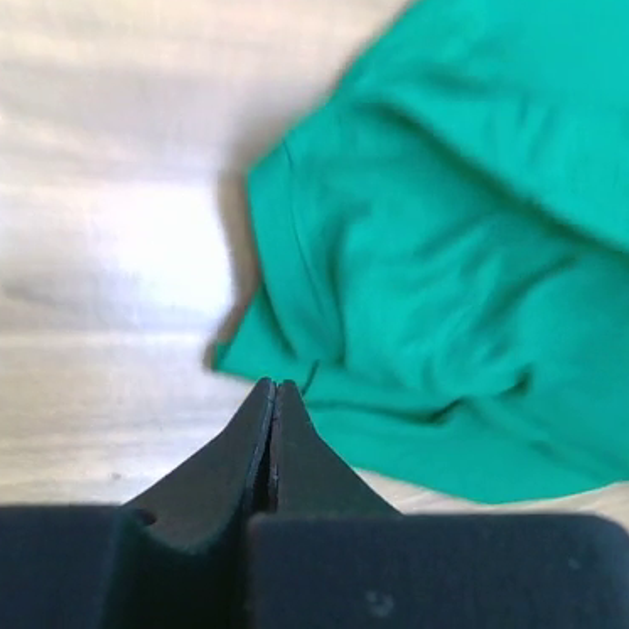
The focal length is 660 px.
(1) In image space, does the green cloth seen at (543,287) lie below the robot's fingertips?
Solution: No
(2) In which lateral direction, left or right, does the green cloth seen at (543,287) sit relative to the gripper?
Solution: Right
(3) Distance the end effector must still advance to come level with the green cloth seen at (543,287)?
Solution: Roughly 0.124 meters
